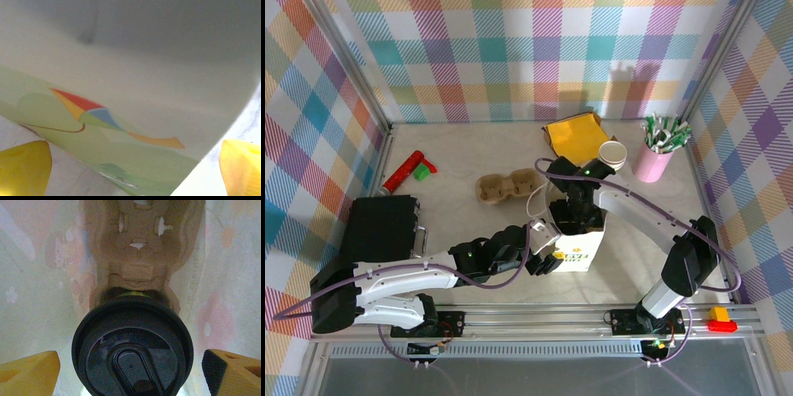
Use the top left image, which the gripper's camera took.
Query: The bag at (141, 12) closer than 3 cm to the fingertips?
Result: Nope.
